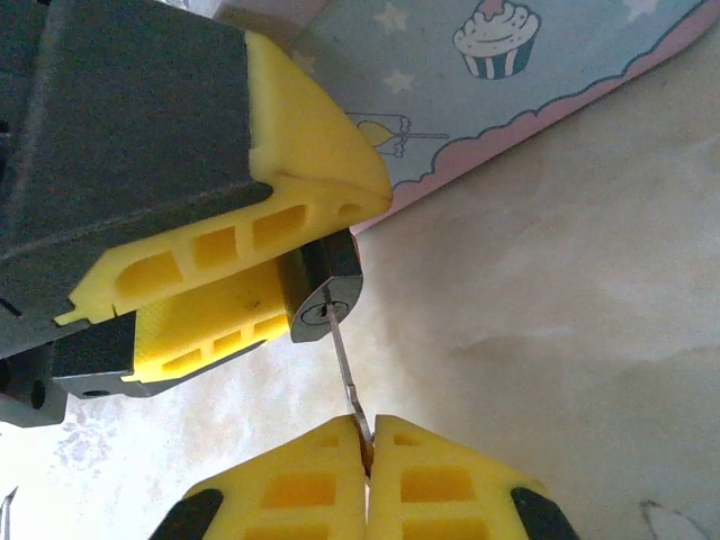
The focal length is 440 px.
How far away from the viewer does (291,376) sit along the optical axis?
0.541 ft

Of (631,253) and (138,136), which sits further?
(631,253)

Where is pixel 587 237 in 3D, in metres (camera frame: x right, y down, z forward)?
(0.050, -0.008, 0.096)

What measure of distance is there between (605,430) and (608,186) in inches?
2.03

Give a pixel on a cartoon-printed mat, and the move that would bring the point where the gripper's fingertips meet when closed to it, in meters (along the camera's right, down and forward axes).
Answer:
[529,90], offset (0.038, -0.078, 0.008)

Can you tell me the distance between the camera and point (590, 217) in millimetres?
97

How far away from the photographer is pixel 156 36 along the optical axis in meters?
0.072

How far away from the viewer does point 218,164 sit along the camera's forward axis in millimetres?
70

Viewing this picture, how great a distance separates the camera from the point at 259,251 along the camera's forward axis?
8.0 cm

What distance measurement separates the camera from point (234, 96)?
76mm

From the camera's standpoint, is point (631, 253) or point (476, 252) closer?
point (631, 253)

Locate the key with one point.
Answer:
(344, 371)

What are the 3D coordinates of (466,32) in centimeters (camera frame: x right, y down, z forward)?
(2.1, -4.9, 8.8)

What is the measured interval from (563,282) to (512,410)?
0.030 metres

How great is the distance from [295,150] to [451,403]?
0.069 meters

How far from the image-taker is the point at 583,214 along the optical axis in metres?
0.099

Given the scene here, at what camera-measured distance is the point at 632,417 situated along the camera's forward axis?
0.253 ft

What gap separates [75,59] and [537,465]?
0.348 ft

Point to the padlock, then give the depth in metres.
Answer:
(329, 295), 0.101 metres
